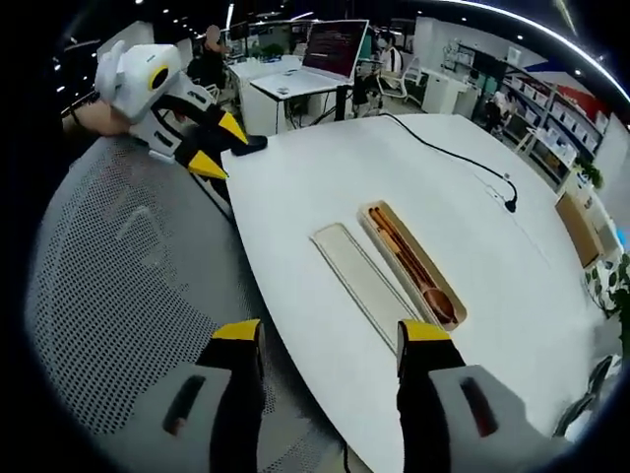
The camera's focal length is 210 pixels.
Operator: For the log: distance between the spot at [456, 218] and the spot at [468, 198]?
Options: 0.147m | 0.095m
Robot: 0.095m
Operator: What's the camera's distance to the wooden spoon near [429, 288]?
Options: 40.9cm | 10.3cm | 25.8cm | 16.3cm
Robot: 25.8cm
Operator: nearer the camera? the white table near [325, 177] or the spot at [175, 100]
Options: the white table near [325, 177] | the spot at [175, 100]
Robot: the spot at [175, 100]
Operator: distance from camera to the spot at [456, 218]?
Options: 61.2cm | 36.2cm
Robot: 36.2cm
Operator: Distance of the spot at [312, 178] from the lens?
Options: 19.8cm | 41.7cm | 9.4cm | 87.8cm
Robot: 41.7cm
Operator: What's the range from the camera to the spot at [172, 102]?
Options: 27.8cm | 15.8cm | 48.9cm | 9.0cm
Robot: 15.8cm
